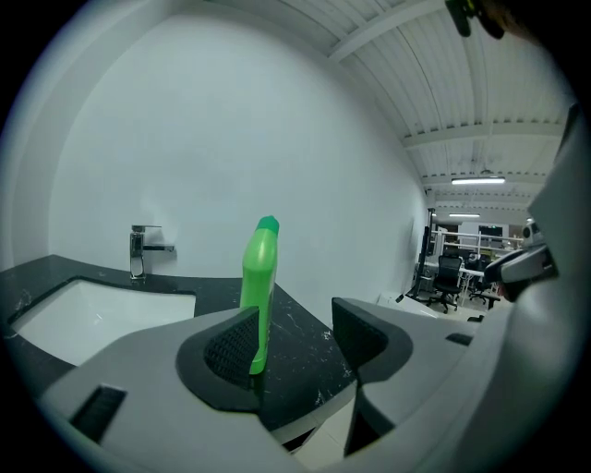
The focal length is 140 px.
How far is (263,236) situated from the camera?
0.167 meters

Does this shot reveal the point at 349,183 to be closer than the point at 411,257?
Yes

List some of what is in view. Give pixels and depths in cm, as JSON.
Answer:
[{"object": "bottle", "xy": [259, 276], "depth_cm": 14.8}]

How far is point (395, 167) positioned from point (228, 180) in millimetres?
1870

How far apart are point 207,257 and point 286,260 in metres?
0.348

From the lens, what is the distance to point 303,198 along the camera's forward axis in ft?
2.230

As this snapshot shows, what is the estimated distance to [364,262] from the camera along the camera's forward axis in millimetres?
1083

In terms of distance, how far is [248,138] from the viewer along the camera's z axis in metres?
0.498

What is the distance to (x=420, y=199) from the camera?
2.500 meters

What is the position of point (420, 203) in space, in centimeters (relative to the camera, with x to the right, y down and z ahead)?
(280.7, -69.8, 251.4)

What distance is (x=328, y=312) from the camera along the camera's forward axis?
2.882 feet

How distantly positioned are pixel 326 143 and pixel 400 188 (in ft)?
4.676

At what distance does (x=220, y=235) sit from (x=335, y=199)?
65.5cm

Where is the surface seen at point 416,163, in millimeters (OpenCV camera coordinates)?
(2475, -1477, 2156)

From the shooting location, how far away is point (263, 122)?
1.708 ft

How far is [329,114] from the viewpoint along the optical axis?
735 mm

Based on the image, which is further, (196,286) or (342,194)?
(342,194)
